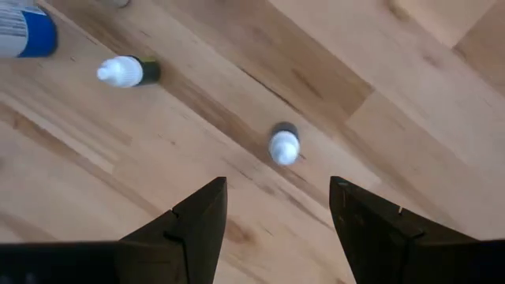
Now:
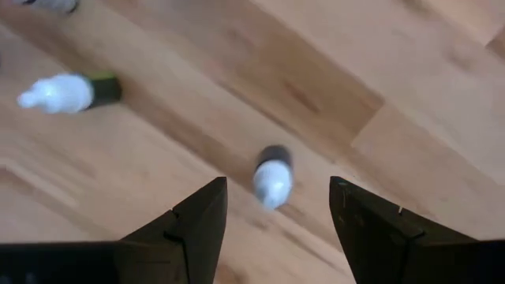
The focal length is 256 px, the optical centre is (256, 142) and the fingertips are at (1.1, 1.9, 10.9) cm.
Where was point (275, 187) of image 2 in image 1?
[283, 158]
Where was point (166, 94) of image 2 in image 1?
[197, 77]
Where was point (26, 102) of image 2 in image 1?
[100, 75]
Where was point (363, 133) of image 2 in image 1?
[355, 115]
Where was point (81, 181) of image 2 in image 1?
[119, 149]
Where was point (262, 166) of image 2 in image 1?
[272, 139]
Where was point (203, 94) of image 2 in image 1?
[227, 78]
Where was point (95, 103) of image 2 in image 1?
[141, 81]
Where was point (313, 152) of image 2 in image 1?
[315, 129]
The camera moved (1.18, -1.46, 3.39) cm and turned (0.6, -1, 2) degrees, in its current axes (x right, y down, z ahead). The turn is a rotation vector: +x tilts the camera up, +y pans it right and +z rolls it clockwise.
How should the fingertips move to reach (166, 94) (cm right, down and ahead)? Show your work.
Same point in image 1: (197, 77)
Lens distortion: small
Corrected for the turn = (197, 77) rotated by (-0.6, 1, -2) degrees = (200, 82)
Disparity in x = 200 - 166 = 34 px
Pixels from centre = 200 - 256 = -56 px
Depth = (focal length × move right - pixels from centre × move ahead) / disparity = (256 × 1.18 - (-56) × 3.39) / 34 = (302.08 - (-189.84)) / 34 = 491.92 / 34 = 14.5 cm
Right of the camera = (x - centre x) × depth / focal length = (166 - 256) × 14.5 / 256 = -5.1 cm
Down from the camera = (y - centre y) × depth / focal length = (94 - 142) × 14.5 / 256 = -2.7 cm
Offset = (right, down, depth) - fingertips = (-5.1, -2.7, 14.5) - (1.1, 1.9, 10.9) = (-6.2, -4.6, 3.6) cm
Between the fingers? no
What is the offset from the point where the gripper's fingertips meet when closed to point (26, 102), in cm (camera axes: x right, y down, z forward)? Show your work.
Same point in image 1: (100, 75)
Lens distortion: small
Corrected for the turn = (100, 75) rotated by (-0.6, 1, -2) degrees = (104, 84)
Disparity in x = 104 - 26 = 78 px
Pixels from centre = 104 - 256 = -152 px
Depth = (focal length × move right - pixels from centre × move ahead) / disparity = (256 × 1.18 - (-152) × 3.39) / 78 = (302.08 - (-515.28)) / 78 = 817.36 / 78 = 10.5 cm
Right of the camera ≈ -9.6 cm
Down from the camera ≈ -1.7 cm
Offset = (right, down, depth) - fingertips = (-9.6, -1.7, 10.5) - (1.1, 1.9, 10.9) = (-10.7, -3.6, -0.4) cm
Between the fingers? no
